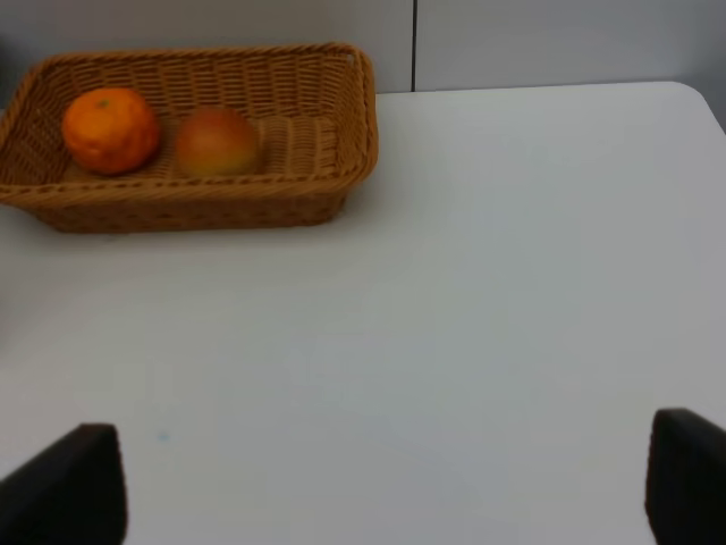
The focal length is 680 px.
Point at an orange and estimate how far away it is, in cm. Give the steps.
Position in the image: (111, 131)
Opposite edges: (65, 145), (155, 116)
Size in the image = √((155 - 65)² + (145 - 116)²) = 95 px
Real size ≈ 7.1 cm
Depth = focal length × real size / size in the image = 680 × 7.1 / 95 = 50.8 cm
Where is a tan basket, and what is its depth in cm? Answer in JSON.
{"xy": [306, 95], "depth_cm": 59.3}
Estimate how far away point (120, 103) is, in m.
0.53
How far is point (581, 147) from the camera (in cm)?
57.8
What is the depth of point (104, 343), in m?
0.46
